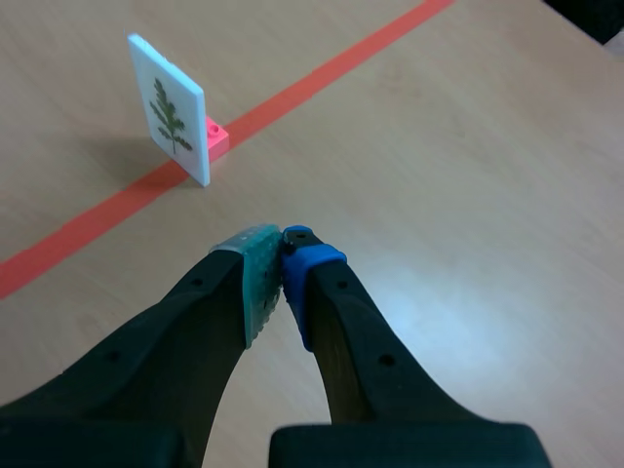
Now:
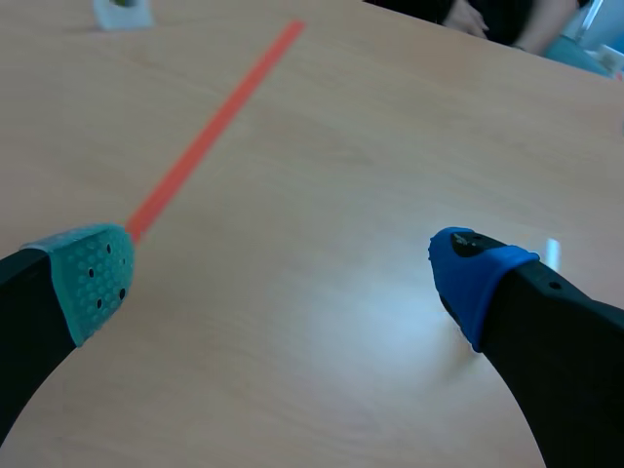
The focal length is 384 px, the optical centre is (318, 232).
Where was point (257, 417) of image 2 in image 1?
[297, 384]
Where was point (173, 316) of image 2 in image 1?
hidden
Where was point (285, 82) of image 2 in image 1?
[426, 45]
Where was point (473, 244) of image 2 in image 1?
on the gripper
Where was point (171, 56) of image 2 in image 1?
out of view
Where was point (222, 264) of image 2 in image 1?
[308, 208]
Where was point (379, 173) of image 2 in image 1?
[497, 177]
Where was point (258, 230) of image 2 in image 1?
[355, 187]
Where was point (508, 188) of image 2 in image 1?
out of view
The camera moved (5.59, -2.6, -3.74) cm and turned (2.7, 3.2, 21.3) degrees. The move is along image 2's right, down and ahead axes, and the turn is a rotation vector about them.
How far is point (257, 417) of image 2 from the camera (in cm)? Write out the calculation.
Same point in image 1: (297, 384)
Lens distortion: small
Without the rotation = (297, 384) rotated by (-2.7, -3.2, -21.3) degrees = (337, 406)
Shift in x = 337 − 257 = 80 px
Pixels from centre = 337 − 318 = 19 px
Depth = (focal length × move right − pixels from centre × move ahead) ÷ shift = (384 × 5.59 − 19 × (-3.74)) ÷ 80 = (2146.56 − (-71.06)) ÷ 80 = 2217.62 ÷ 80 = 27.7 cm
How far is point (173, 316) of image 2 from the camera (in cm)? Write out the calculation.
Same point in image 1: hidden, so can't triangulate
Depth ≈ 30.8 cm
